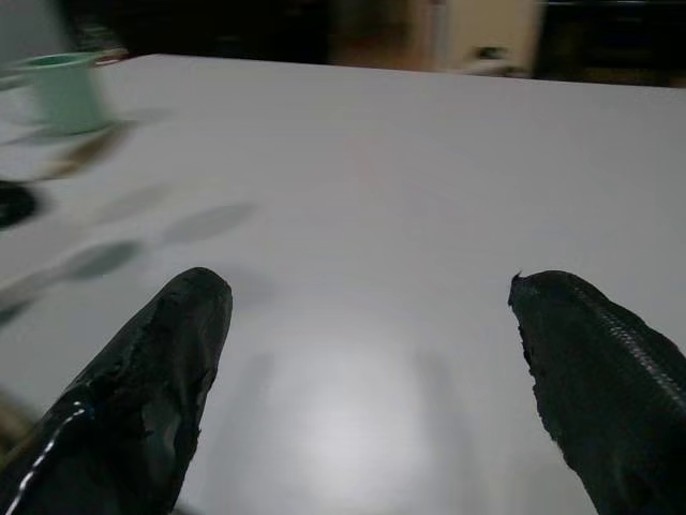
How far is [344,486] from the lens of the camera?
16.5 cm

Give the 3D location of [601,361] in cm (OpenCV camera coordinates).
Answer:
(4.0, 1.7, 6.8)

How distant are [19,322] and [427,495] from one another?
0.24 metres

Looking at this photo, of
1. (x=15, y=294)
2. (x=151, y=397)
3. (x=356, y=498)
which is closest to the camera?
(x=151, y=397)

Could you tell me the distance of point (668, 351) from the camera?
0.210ft

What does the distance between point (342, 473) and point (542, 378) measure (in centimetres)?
11.0

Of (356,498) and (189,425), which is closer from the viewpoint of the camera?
(189,425)

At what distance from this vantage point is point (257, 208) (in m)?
0.34

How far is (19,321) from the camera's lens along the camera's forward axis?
0.25 metres

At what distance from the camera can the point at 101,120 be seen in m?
0.52

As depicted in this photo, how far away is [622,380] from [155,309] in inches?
2.95

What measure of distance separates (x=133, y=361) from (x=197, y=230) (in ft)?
0.88

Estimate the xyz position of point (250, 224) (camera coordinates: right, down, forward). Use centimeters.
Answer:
(-6.9, -2.0, 32.2)

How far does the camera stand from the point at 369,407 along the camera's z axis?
191mm

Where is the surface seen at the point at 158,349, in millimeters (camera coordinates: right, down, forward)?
(-30, 15, 70)

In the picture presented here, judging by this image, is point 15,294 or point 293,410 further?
point 15,294

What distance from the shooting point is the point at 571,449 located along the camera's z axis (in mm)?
78

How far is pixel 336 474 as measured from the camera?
16.9 cm

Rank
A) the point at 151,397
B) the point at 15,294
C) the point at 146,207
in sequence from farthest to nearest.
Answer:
the point at 146,207, the point at 15,294, the point at 151,397

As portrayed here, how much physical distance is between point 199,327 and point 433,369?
145 mm

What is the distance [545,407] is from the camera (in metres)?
0.09

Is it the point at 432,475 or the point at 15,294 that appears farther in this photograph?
the point at 15,294

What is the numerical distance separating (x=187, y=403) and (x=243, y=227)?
0.25 meters
